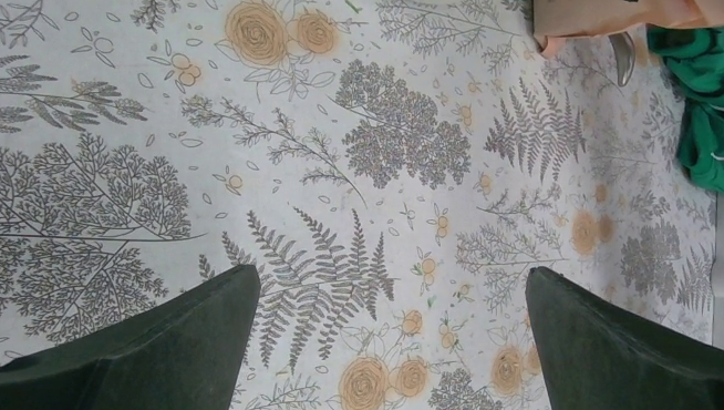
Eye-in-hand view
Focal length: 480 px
Prompt: Can you see whether the surface at (319,358) or the surface at (508,193) is farther from the camera? Format: JSON
Response: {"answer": "surface at (508,193)"}

Prompt: What is the direct line distance between the surface at (508,193) and the surface at (528,123)? Measure in centimeters. Format: JSON
Response: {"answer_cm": 7.4}

Prompt: Could you tell me how far apart the surface at (683,118) and the surface at (505,26) really are? Measure in centimeters. Format: JSON
Response: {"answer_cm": 37.5}

Prompt: Compare the depth of the surface at (326,409) and the surface at (683,118). Which is farther? Format: JSON
Response: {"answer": "surface at (683,118)"}

Prompt: Given the surface at (528,123) and the surface at (448,275), return the one farther from the camera. Format: JSON
Response: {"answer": "surface at (528,123)"}

Prompt: Find the real distance, not the image one, between the surface at (326,409) and the surface at (448,275). Measure in centimeters. Format: JSON
Response: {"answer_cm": 13.5}

Prompt: Where along the depth axis is the surface at (505,26), counting from the camera? Measure in centimeters. Format: JSON
Response: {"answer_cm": 42.8}

